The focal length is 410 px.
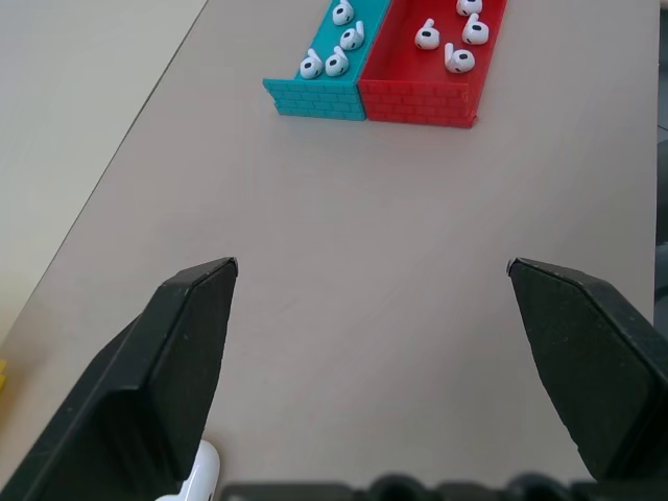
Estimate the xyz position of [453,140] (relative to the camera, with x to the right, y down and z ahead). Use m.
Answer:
(0.074, -0.070, 0.255)

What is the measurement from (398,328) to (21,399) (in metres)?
0.245

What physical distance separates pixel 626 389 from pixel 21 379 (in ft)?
1.087

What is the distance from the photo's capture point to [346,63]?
0.301 m

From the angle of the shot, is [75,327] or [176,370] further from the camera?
[75,327]

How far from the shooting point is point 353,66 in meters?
0.307

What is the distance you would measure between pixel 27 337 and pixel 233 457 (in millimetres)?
185

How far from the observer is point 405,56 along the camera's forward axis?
296 millimetres

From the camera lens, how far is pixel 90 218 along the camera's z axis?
0.319 m

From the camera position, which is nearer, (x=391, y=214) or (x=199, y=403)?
(x=199, y=403)

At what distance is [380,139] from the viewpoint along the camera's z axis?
27.0cm

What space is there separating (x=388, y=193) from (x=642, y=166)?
5.34 inches

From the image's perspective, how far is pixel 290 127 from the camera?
0.298 m

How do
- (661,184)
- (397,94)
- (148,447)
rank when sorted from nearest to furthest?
(148,447), (661,184), (397,94)

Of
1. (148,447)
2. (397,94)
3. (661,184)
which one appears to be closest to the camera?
(148,447)

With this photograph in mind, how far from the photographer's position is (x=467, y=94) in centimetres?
23.6

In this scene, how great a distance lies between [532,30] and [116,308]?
33.9cm

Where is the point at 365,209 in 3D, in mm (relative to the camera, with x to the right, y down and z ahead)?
(19, -26, 251)

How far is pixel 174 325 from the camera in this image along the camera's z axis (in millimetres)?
65

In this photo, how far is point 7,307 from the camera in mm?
301

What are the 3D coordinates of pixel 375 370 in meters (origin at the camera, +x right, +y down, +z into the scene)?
(0.021, 0.059, 0.206)

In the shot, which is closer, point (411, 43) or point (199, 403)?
point (199, 403)

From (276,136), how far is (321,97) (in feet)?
0.148
